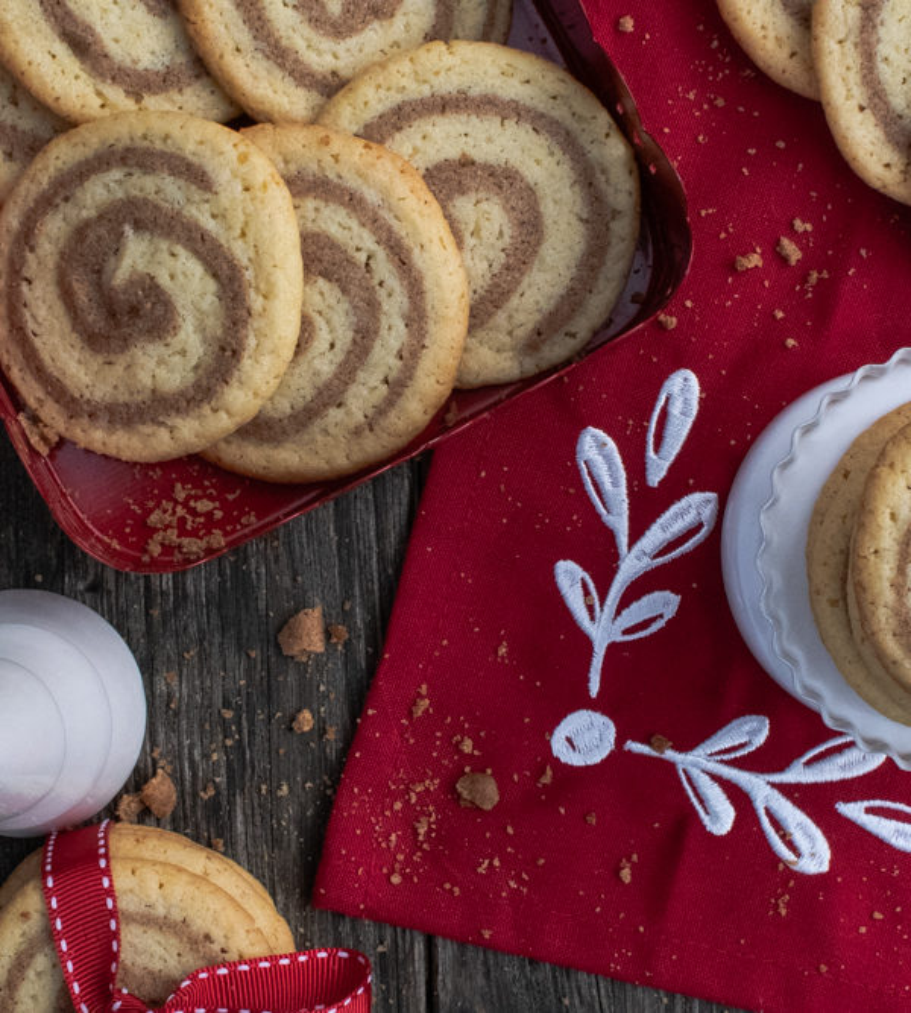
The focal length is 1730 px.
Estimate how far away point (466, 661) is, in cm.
33.8
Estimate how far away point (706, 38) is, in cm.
33.4
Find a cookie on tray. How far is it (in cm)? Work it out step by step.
Location: (357, 313)
Endpoints: (333, 477), (378, 146)
Size in the image = √((378 − 333)² + (477 − 146)²) = 334 px
Actual size ≈ 6.0 cm
Depth = focal length × actual size / size in the image = 1730 × 6.0 / 334 = 31.1 cm
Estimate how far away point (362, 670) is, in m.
0.341
